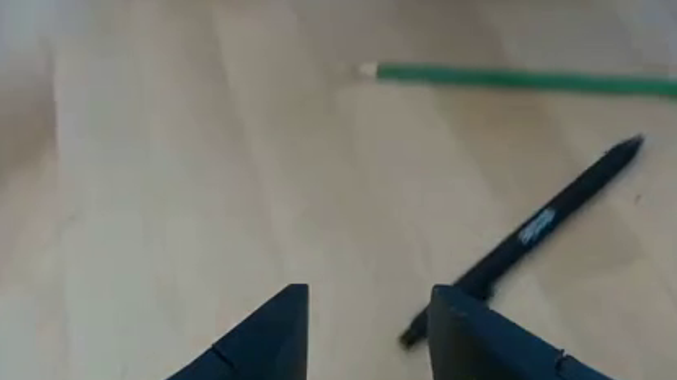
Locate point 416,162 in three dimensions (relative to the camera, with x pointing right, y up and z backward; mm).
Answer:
(37, 13, -251)

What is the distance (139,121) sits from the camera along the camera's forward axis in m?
0.27

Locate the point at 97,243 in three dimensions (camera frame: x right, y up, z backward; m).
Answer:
(-0.109, -0.024, -0.235)

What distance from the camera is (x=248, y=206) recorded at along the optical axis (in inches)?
9.52

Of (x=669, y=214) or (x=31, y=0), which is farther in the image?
(x=31, y=0)

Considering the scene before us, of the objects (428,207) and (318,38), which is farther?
(318,38)

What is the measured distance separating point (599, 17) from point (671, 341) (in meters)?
0.18

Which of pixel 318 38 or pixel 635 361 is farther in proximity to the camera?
pixel 318 38

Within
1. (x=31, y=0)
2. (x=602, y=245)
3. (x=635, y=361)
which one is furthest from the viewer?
(x=31, y=0)

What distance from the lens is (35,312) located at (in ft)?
0.71

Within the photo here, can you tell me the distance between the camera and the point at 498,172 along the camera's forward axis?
246 millimetres

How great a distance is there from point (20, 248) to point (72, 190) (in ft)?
0.12

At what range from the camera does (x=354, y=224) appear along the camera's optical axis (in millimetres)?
234

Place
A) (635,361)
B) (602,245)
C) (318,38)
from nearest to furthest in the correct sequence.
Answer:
(635,361), (602,245), (318,38)

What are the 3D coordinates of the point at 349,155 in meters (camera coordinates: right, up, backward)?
(0.005, 0.016, -0.255)

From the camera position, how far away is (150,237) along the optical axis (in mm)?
235

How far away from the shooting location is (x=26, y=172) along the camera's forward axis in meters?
0.26

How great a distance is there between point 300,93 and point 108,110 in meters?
0.10

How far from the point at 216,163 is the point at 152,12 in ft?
0.42

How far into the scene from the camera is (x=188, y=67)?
294 mm

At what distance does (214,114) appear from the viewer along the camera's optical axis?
0.27 m

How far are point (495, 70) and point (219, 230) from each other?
162mm

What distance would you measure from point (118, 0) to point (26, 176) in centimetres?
13.4
